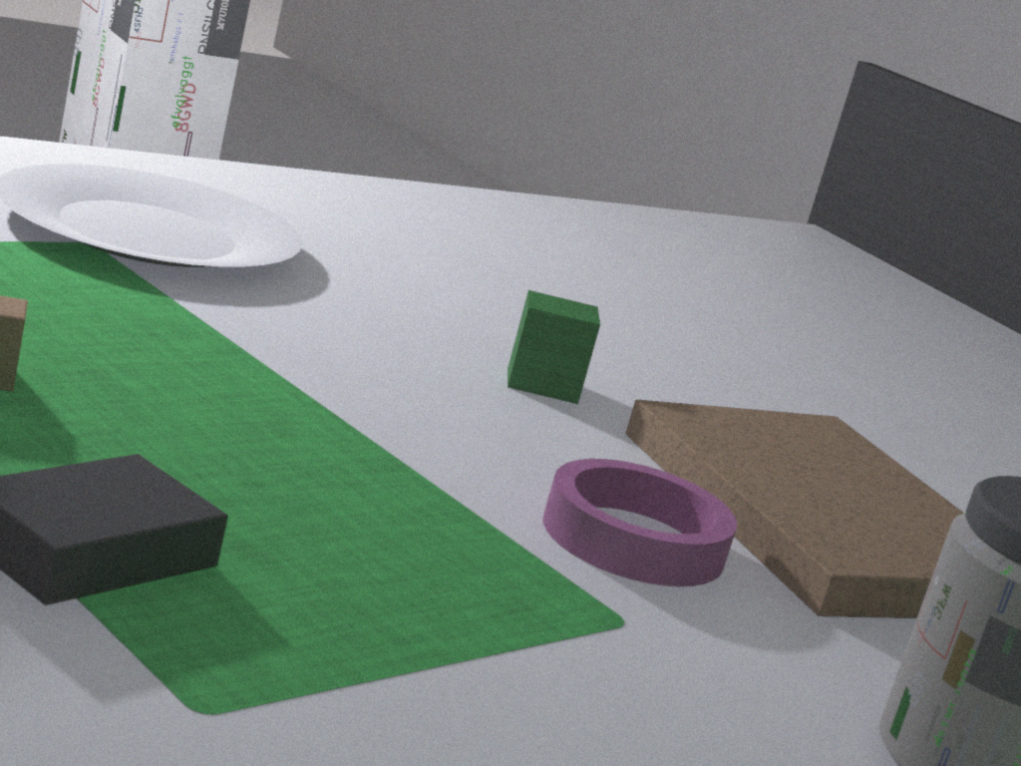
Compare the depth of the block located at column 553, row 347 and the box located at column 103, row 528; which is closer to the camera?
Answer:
the box
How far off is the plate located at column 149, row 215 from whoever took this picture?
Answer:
122.6 centimetres
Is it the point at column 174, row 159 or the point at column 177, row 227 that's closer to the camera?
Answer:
the point at column 177, row 227
